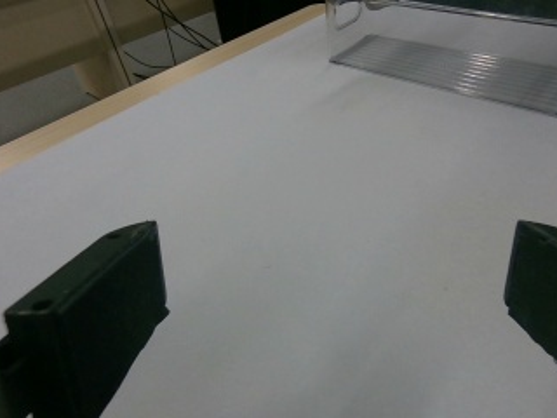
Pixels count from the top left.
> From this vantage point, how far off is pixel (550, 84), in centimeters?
30.7 cm
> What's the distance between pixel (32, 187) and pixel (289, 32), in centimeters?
38.2 cm
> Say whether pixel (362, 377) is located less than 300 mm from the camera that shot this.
yes
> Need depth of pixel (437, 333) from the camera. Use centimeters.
18.3 cm
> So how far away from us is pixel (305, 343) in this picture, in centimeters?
18.9 cm
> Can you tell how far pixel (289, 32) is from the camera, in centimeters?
53.2 cm
